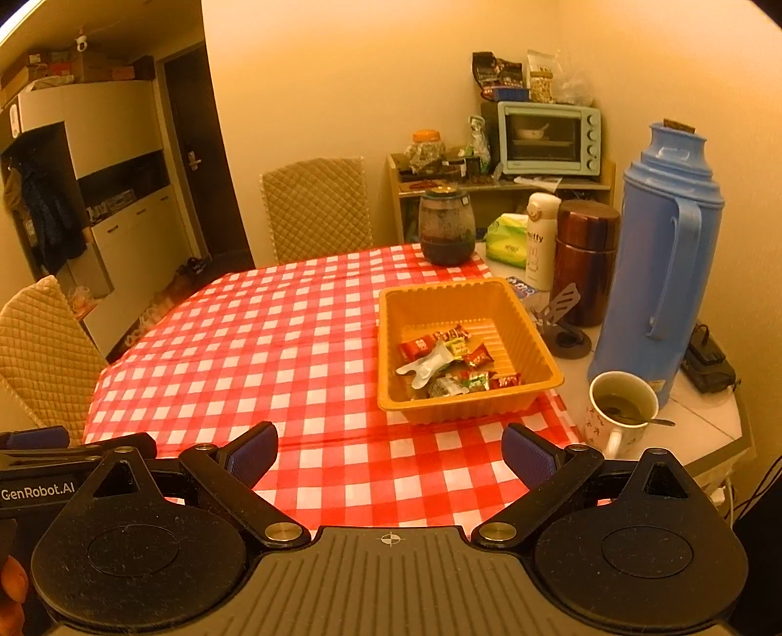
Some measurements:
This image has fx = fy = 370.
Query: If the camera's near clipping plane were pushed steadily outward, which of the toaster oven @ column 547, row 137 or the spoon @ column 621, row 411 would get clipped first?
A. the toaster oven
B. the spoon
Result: B
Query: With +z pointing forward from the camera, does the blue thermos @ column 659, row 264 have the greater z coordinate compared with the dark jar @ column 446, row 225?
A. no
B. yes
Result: A
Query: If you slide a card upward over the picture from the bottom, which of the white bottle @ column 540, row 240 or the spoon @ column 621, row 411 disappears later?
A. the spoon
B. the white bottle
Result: B
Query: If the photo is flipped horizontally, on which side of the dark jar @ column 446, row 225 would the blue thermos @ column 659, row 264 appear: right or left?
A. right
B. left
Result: B
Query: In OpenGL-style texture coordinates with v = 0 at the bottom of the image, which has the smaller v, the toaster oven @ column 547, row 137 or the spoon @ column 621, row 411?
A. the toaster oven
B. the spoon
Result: B
